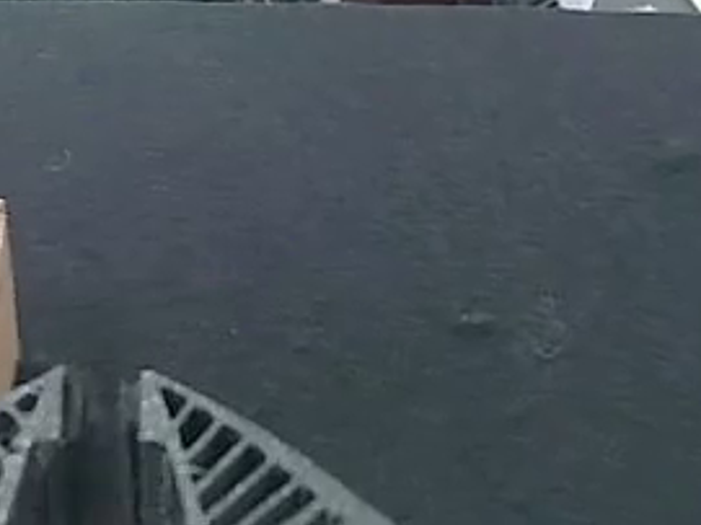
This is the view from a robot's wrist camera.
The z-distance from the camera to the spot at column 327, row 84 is 39.2 cm.
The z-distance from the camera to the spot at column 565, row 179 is 36.3 cm.
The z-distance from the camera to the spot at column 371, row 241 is 33.4 cm.
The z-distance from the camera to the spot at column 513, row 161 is 36.8 cm.
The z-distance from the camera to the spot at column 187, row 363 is 29.5 cm.
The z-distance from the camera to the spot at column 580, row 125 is 38.4 cm.
